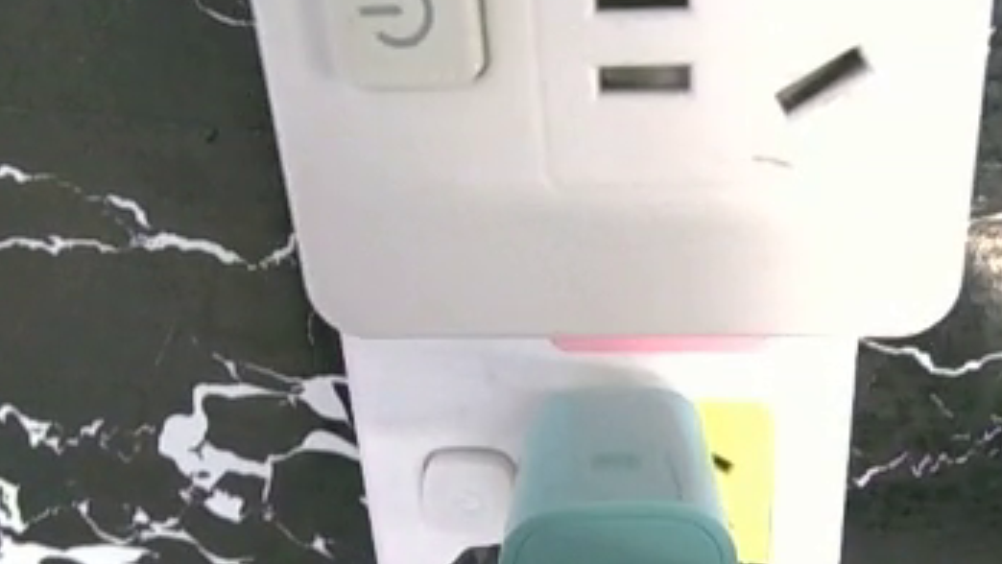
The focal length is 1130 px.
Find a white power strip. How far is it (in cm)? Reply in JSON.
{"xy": [626, 18], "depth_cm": 8.8}
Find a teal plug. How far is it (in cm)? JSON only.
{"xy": [620, 559], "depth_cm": 12.6}
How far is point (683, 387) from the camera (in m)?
0.168
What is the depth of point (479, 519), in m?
0.182
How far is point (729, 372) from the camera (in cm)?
16.7
